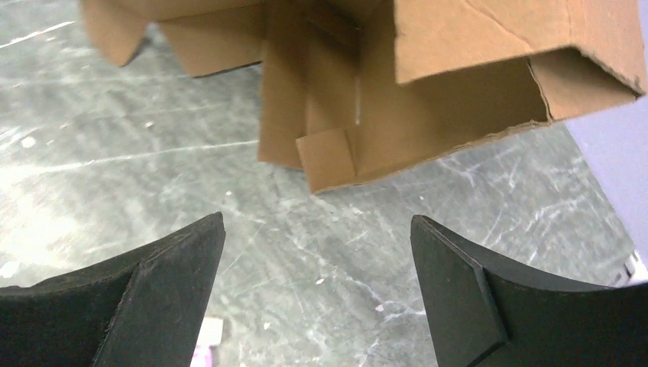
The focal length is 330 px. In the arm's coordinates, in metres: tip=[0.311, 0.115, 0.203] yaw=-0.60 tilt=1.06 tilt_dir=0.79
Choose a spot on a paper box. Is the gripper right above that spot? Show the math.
Paper box: at (406, 79)
Spot straight below the gripper: (265, 231)
Gap right in the image: about 0.025 m
Gap up in the image: about 0.056 m
Image right, in the arm's axes = (cos(yaw), sin(yaw)) = (cos(-0.60), sin(-0.60)) = (0.825, -0.565)
Image up, in the arm's axes = (-sin(yaw), cos(yaw)) = (0.565, 0.825)
Move = gap right * image right + gap up * image up = 0.025 * (0.825, -0.565) + 0.056 * (0.565, 0.825) = (0.052, 0.032) m
New position = tip + move = (0.311, 0.115) + (0.052, 0.032) = (0.363, 0.147) m
Length of the move = sqrt(0.052^2 + 0.032^2) = 0.061 m
Lined up (within 0.02 m)? 0.061 >= 0.02, so no
